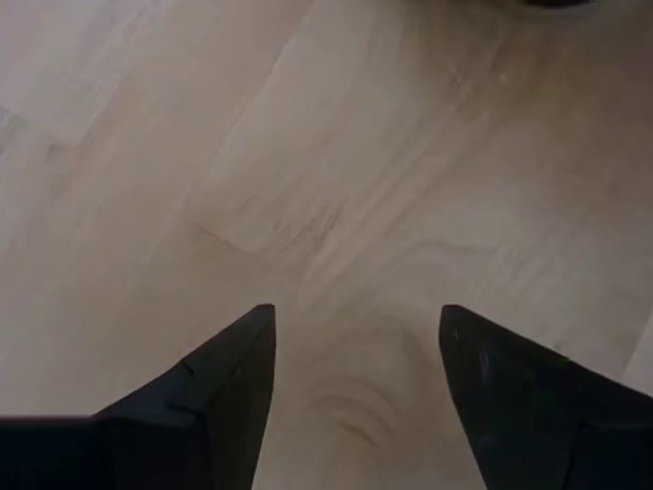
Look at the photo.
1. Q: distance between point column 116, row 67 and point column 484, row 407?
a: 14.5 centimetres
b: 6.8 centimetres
a
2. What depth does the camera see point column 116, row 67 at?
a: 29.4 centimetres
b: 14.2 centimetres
b
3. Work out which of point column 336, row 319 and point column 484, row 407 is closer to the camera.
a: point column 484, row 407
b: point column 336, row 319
a
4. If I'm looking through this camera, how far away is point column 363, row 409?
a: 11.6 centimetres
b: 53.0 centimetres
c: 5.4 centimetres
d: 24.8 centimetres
a
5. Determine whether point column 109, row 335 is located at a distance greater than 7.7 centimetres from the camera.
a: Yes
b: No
a
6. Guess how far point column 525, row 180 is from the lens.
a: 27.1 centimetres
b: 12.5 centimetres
b
